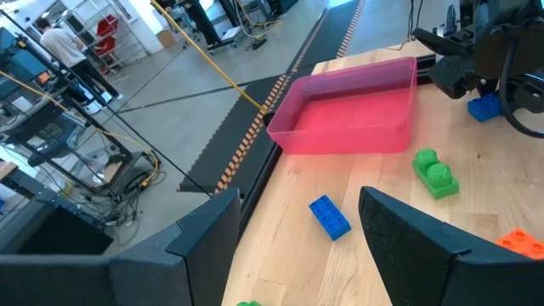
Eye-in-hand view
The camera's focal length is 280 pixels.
Prompt: Need to know: does aligning with the green block seen at (433, 172) require a leftward move of the jaws? (yes/no)
Response: no

Prompt: Estimate depth: the green block seen at (433, 172).
Response: I'd estimate 34.8 cm.

Prompt: how far do I still have to push forward to be even with the blue block seen at (329, 216)
Response: 24.4 cm along the approach axis.

Prompt: Relative to my fingertips, how far to the side is the orange block seen at (518, 241)?
Response: Maybe 23.3 cm to the right.

Prompt: Tool tip moves 5 cm along its heading. Still short of the orange block seen at (518, 241) afterwards? (yes/no)
Response: yes

Prompt: Before grasping the blue block seen at (329, 216), what lateral and vertical alignment move is needed?
Response: Just 6.8 cm to the right and 16.1 cm down.

